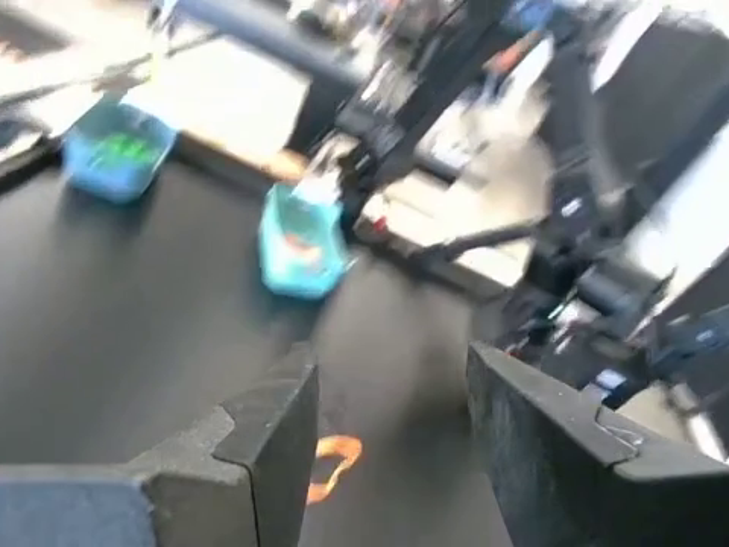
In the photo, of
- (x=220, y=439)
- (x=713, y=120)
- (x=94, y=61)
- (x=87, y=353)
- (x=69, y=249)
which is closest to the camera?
(x=220, y=439)

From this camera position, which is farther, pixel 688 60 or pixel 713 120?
pixel 688 60

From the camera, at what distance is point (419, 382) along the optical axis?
1.862 feet

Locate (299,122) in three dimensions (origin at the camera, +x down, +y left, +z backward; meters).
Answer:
(-0.322, 0.138, -1.048)

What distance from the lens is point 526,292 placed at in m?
0.559

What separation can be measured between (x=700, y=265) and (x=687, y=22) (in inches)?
67.26

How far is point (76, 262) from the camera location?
47.7 cm

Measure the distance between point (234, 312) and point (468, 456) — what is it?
289mm

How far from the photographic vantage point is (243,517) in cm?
5.5

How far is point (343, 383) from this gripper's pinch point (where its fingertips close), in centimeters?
41.5

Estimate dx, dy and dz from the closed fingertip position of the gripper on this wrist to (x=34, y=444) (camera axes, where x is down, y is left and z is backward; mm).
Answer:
(100, 240, -226)

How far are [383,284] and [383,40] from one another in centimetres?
82.3

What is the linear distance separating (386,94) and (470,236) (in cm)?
42.6

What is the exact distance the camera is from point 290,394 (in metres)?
0.077

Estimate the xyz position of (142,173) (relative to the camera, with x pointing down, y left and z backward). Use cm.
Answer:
(-11.7, 26.2, -57.1)

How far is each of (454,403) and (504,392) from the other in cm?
50.5

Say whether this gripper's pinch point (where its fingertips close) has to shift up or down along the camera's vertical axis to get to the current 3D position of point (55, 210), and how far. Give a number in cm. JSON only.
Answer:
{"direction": "up", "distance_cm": 8.8}

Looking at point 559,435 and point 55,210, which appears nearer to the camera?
point 559,435

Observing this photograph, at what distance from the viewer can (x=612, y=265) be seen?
1.588 feet

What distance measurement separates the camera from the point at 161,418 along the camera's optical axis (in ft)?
1.288

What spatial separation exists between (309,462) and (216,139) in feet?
2.433

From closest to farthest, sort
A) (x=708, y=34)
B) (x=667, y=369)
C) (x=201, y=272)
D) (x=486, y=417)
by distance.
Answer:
(x=486, y=417), (x=201, y=272), (x=667, y=369), (x=708, y=34)

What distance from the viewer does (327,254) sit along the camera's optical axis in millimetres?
613

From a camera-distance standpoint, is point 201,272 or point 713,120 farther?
point 713,120

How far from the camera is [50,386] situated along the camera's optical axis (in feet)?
1.219

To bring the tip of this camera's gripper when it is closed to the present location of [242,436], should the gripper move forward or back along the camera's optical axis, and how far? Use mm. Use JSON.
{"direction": "back", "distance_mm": 46}

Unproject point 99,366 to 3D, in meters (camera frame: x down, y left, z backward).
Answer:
(0.078, 0.222, -0.402)
